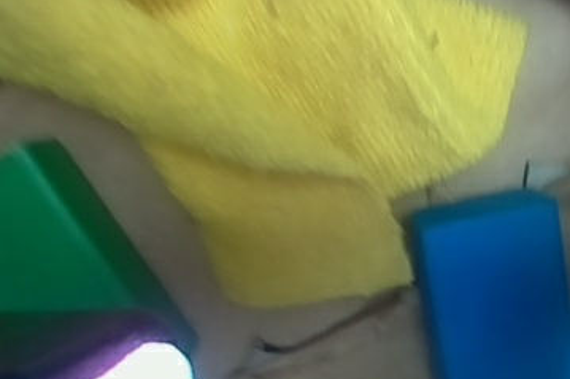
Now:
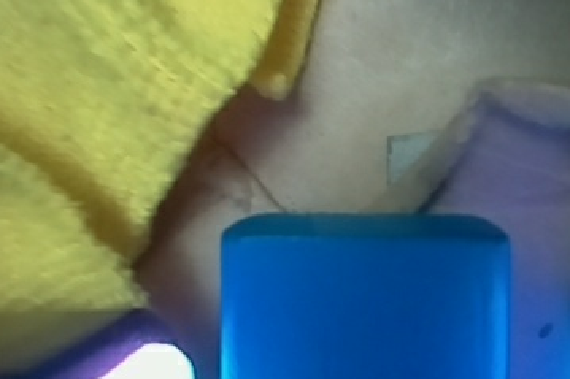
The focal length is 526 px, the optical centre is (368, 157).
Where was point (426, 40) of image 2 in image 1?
[561, 111]
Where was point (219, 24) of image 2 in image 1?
[476, 98]
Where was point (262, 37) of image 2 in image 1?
[503, 114]
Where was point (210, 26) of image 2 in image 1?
[471, 97]
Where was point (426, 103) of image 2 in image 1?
[553, 150]
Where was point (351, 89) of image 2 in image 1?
[510, 133]
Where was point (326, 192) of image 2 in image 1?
[481, 194]
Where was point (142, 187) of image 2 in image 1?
[404, 187]
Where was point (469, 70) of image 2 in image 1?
out of view
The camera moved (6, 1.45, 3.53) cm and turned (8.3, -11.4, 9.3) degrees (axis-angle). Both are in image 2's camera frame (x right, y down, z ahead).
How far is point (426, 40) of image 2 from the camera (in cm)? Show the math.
Match in image 1: (561, 111)
Lens distortion: small
Without the rotation = (561, 111) rotated by (-8.3, 11.4, -9.3) degrees = (684, 144)
Parallax in x = 684 - 426 = 258 px
Pixels from centre = 684 - 368 = 316 px
Depth = (focal length × move right - pixels from centre × move ahead) / parallax = (526 × 6 - 316 × 3.53) / 258 = (3156 - 1115.48) / 258 = 2040.52 / 258 = 7.9 cm
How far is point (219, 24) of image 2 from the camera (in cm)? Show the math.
Match in image 1: (476, 98)
Lens distortion: small
Without the rotation = (476, 98) rotated by (-8.3, 11.4, -9.3) degrees = (584, 147)
Parallax in x = 584 - 219 = 365 px
Pixels from centre = 584 - 368 = 216 px
Depth = (focal length × move right - pixels from centre × move ahead) / parallax = (526 × 6 - 216 × 3.53) / 365 = (3156 - 762.48) / 365 = 2393.52 / 365 = 6.6 cm
